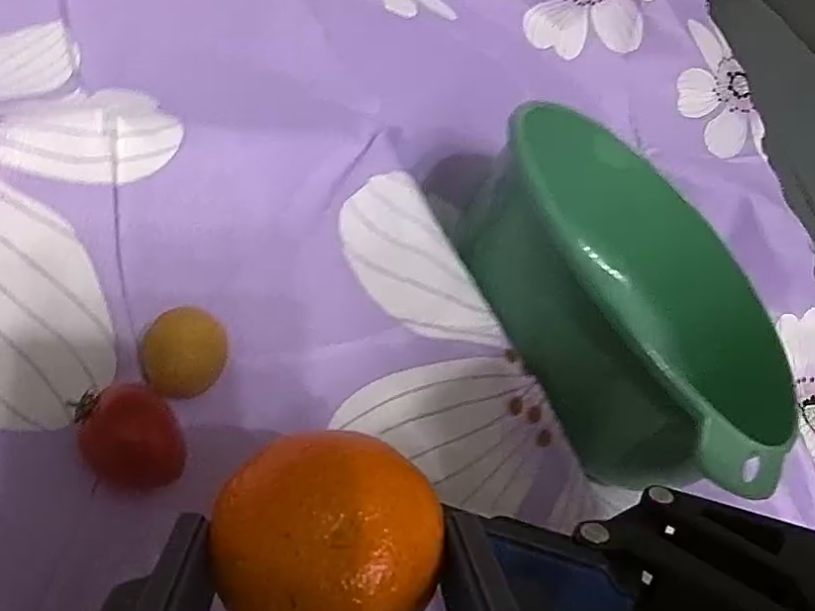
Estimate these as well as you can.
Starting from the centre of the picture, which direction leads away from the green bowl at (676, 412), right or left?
left
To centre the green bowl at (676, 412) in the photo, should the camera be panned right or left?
right
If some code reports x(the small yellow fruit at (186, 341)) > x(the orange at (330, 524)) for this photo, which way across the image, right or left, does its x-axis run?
left
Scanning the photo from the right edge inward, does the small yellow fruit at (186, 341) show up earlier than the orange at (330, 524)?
no
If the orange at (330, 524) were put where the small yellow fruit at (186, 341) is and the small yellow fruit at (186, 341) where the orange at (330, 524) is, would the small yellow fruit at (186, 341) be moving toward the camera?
yes
